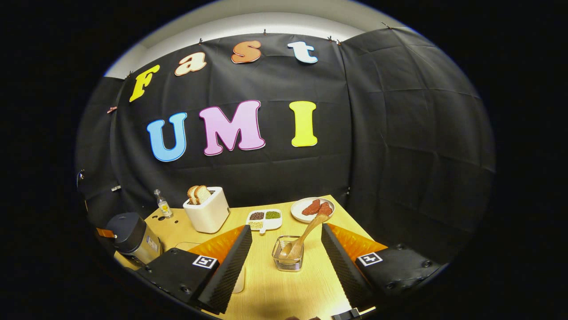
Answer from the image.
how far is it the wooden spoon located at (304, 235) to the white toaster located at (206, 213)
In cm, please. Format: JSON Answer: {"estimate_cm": 37.7}
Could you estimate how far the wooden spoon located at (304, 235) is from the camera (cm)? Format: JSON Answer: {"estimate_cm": 30.8}
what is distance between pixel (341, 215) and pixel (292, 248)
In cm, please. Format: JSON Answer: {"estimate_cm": 33.3}
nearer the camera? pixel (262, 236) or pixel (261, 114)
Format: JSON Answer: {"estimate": "pixel (262, 236)"}
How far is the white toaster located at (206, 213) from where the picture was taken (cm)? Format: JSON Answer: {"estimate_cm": 45.2}
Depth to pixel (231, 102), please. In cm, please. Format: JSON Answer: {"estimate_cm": 67.9}
